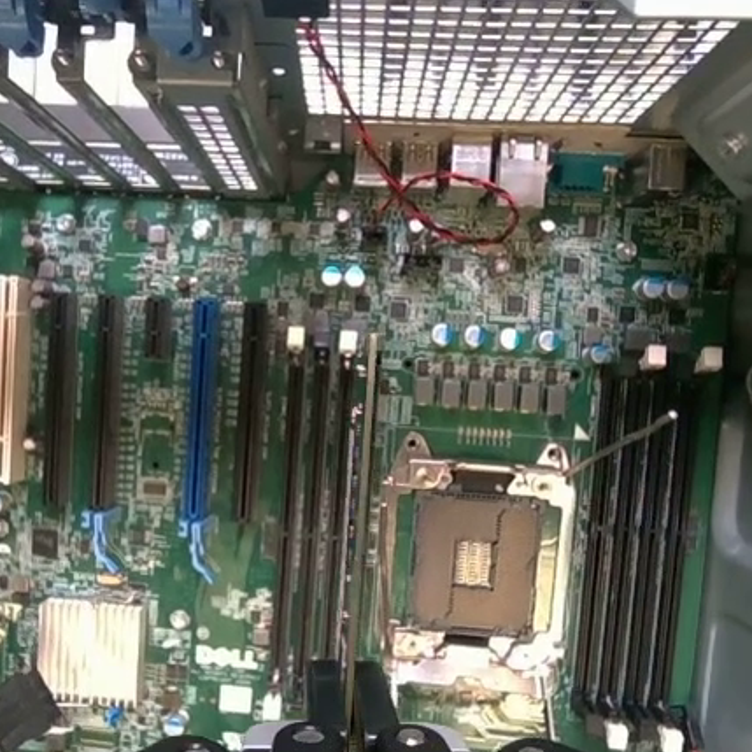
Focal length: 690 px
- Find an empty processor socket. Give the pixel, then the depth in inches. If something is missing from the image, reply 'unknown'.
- (477, 565), 11.2 in
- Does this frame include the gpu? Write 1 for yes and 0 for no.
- 0
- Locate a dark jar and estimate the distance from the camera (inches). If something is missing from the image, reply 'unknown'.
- unknown
